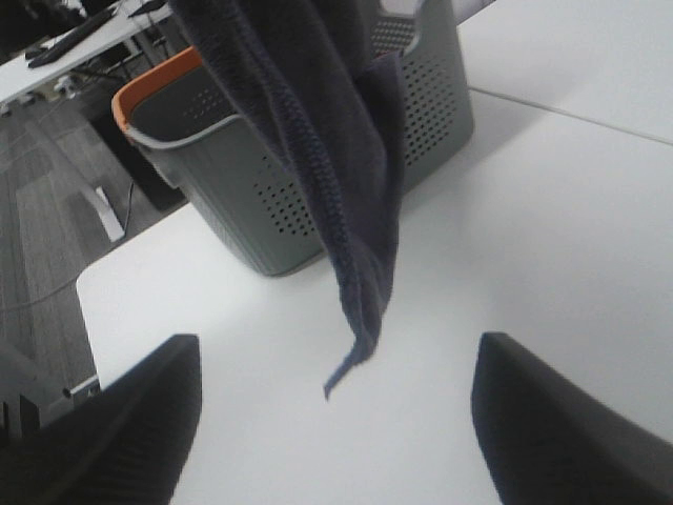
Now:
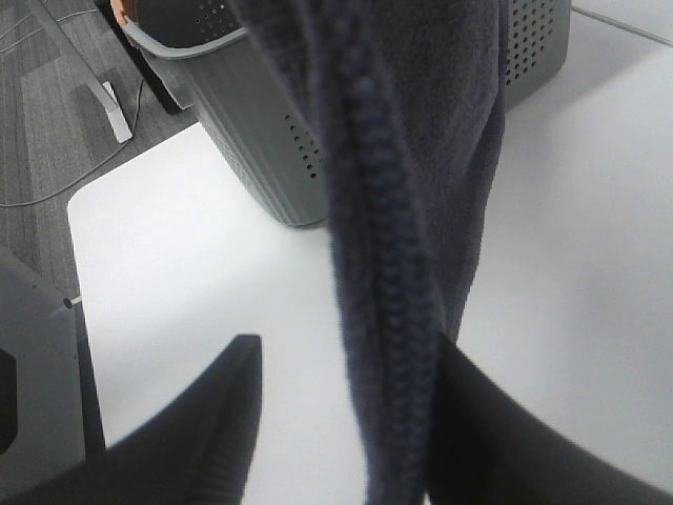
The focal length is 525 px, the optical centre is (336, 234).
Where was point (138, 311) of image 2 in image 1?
[143, 359]
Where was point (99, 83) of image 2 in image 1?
[92, 189]
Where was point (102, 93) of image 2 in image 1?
[95, 198]
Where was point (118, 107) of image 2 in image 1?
[110, 209]
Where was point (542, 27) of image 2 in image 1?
[446, 106]
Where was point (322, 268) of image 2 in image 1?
[294, 306]
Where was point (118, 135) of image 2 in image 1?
[110, 234]
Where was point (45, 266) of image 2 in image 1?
[43, 365]
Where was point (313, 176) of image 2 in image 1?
[281, 231]
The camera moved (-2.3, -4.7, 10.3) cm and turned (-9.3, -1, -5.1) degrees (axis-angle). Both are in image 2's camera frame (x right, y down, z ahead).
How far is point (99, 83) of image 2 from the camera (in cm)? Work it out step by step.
Match in image 1: (92, 189)
Lens distortion: small
Corrected for the turn = (92, 189) rotated by (9.3, 1, 5.1) degrees = (105, 80)
Shift in x = 105 - 99 = 6 px, too small to triangulate
Depth ≈ 195.8 cm
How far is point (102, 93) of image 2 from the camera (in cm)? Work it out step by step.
Match in image 1: (95, 198)
Lens distortion: small
Corrected for the turn = (95, 198) rotated by (9.3, 1, 5.1) degrees = (108, 90)
Shift in x = 108 - 102 = 6 px, too small to triangulate
Depth ≈ 198.3 cm
